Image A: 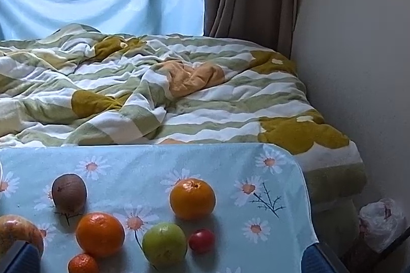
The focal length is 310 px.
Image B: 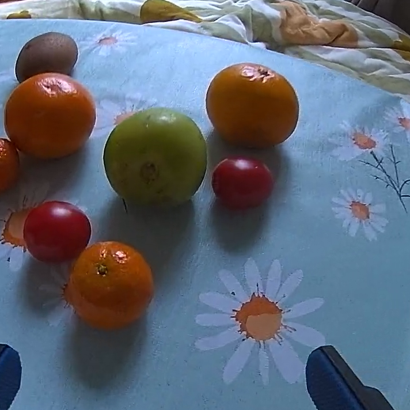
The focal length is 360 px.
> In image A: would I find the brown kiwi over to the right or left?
left
